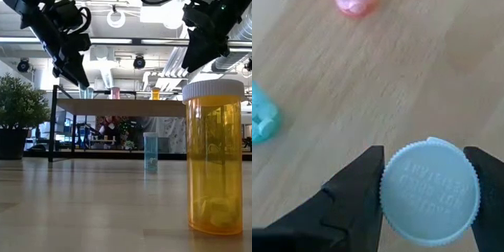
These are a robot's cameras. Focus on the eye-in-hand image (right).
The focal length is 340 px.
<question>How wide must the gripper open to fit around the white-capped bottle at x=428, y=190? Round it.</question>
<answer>About 3 cm, judging by the image.</answer>
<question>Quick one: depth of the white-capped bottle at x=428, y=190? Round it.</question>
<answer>Somewhere near 8 cm.</answer>
